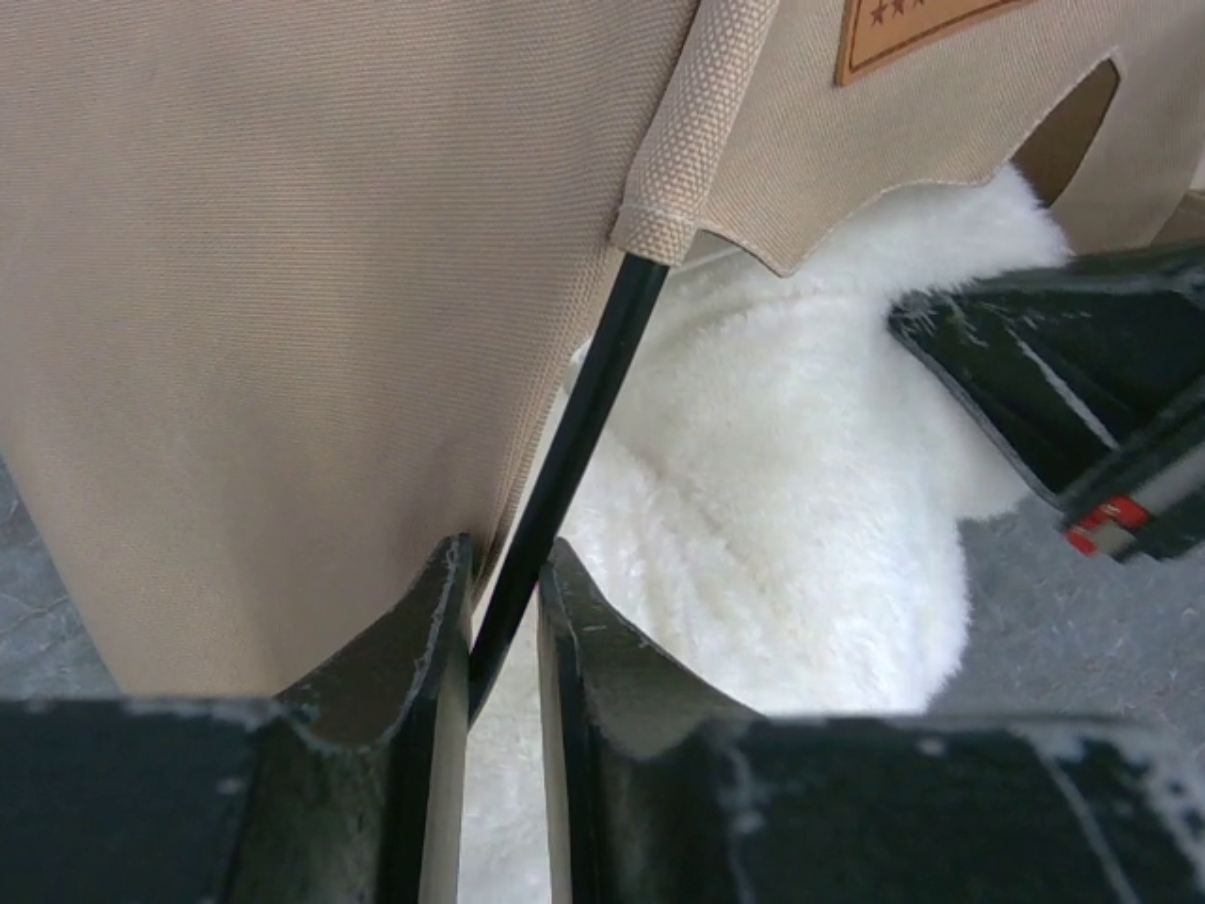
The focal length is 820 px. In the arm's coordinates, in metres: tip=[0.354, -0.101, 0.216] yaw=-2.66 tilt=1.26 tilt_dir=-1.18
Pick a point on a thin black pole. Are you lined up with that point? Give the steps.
Thin black pole: pixel (639, 281)
Going straight down, the gripper lands at: (506, 555)
Offset right in the image ≈ 0.004 m
Offset up in the image ≈ 0.025 m
Image right, in the arm's axes = (cos(yaw), sin(yaw)) = (cos(-2.66), sin(-2.66)) = (-0.886, -0.463)
Image up, in the arm's axes = (-sin(yaw), cos(yaw)) = (0.463, -0.886)
Move = offset right · image right + offset up · image up = 0.004 · (-0.886, -0.463) + 0.025 · (0.463, -0.886) = (0.008, -0.024) m
New position = tip + move = (0.354, -0.101) + (0.008, -0.024) = (0.362, -0.125) m
Distance to move = √(0.008² + (-0.024)²) = 0.025 m
Lined up (within 0.02 m)? 0.025 ≥ 0.02, so no
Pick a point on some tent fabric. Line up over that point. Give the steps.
Tent fabric: pixel (277, 211)
Going straight down, the gripper lands at: (506, 555)
Offset right in the image ≈ -0.047 m
Offset up in the image ≈ 0.062 m
Image right, in the arm's axes = (cos(yaw), sin(yaw)) = (cos(-2.66), sin(-2.66)) = (-0.886, -0.463)
Image up, in the arm's axes = (-sin(yaw), cos(yaw)) = (0.463, -0.886)
Move = offset right · image right + offset up · image up = -0.047 · (-0.886, -0.463) + 0.062 · (0.463, -0.886) = (0.070, -0.033) m
New position = tip + move = (0.354, -0.101) + (0.070, -0.033) = (0.424, -0.134) m
Distance to move = √(0.070² + (-0.033)²) = 0.077 m
Already lined up (within 0.02 m)? 0.077 ≥ 0.02, so no
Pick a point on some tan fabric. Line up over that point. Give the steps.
Tan fabric: pixel (938, 117)
Going straight down, the gripper lands at: (506, 555)
Offset right in the image ≈ 0.089 m
Offset up in the image ≈ 0.095 m
Image right, in the arm's axes = (cos(yaw), sin(yaw)) = (cos(-2.66), sin(-2.66)) = (-0.886, -0.463)
Image up, in the arm's axes = (-sin(yaw), cos(yaw)) = (0.463, -0.886)
Move = offset right · image right + offset up · image up = 0.089 · (-0.886, -0.463) + 0.095 · (0.463, -0.886) = (-0.035, -0.125) m
New position = tip + move = (0.354, -0.101) + (-0.035, -0.125) = (0.319, -0.226) m
Distance to move = √((-0.035)² + (-0.125)²) = 0.130 m
Already lined up (within 0.02 m)? 0.130 ≥ 0.02, so no
